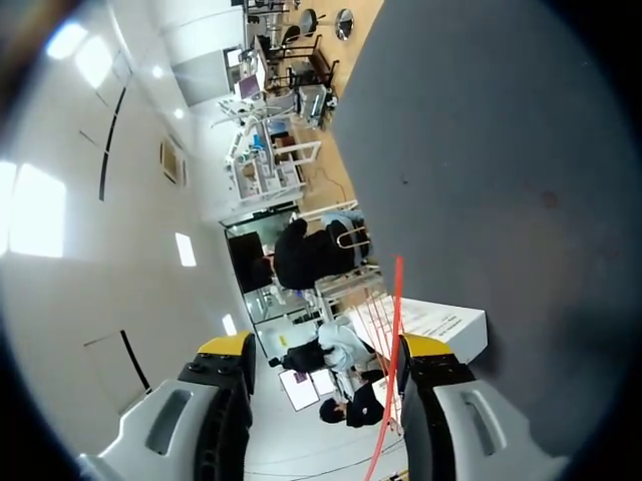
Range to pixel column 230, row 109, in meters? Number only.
2.42

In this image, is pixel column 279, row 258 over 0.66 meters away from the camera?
Yep.

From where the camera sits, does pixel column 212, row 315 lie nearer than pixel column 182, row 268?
Nope.

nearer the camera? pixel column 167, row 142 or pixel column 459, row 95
pixel column 459, row 95

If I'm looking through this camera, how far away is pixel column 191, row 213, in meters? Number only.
3.77

